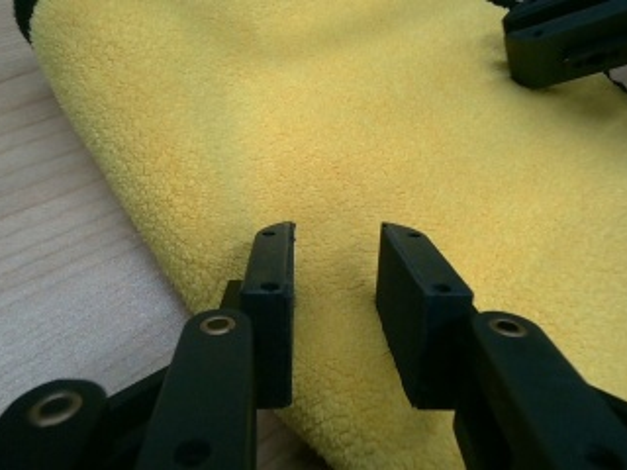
Which has more distance from the camera: the point at (406, 214) or the point at (373, 365)? Answer in a sentence.
Depth comparison of the point at (373, 365) and the point at (406, 214): the farther is the point at (406, 214).
what is distance of the point at (375, 143) to the camera
Use centimeters. No need to be exact. Answer in a sentence.
The z-distance from the camera to the point at (375, 143) is 13 cm.
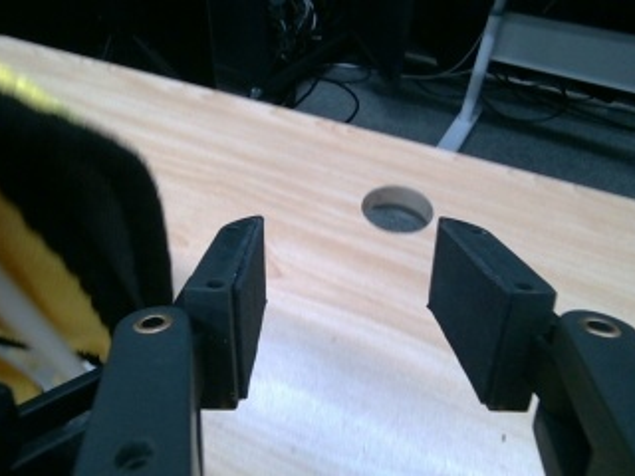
Which has more distance from the camera: the point at (501, 252) or the point at (501, 96)? Answer in a sentence.
Depth comparison of the point at (501, 96) and the point at (501, 252): the farther is the point at (501, 96).
what is distance of the point at (338, 229) to the camera
Use centimeters. No need to be exact. Answer in a sentence.
The z-distance from the camera to the point at (338, 229) is 29 cm.
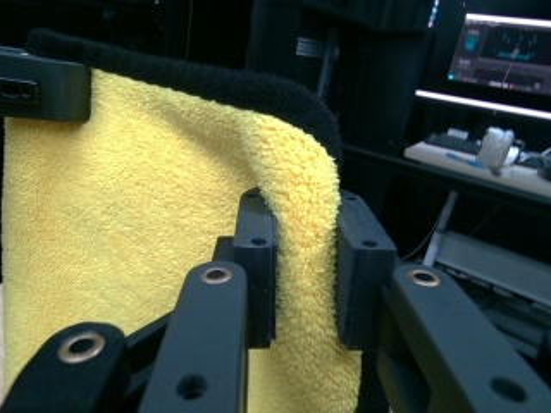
Which has more distance from the camera: the point at (160, 62) or the point at (284, 276)? Answer in a sentence.
Depth comparison of the point at (284, 276) and the point at (160, 62): the farther is the point at (160, 62).
what is distance of the point at (415, 135) to the camera
Use centimeters. No need to be exact. Answer in a sentence.
The z-distance from the camera to the point at (415, 135) is 188 cm.
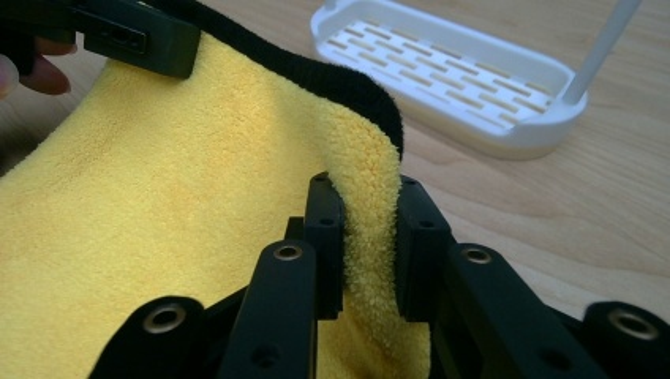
Which has more distance from the camera: the point at (438, 46) or the point at (593, 130)? Answer in a sentence.
Depth comparison of the point at (593, 130) and the point at (438, 46): the farther is the point at (438, 46).
what is distance of the point at (629, 237) to the camera
Use centimeters. No need to be exact. Answer in a sentence.
The z-distance from the camera to the point at (629, 237) is 15 cm.
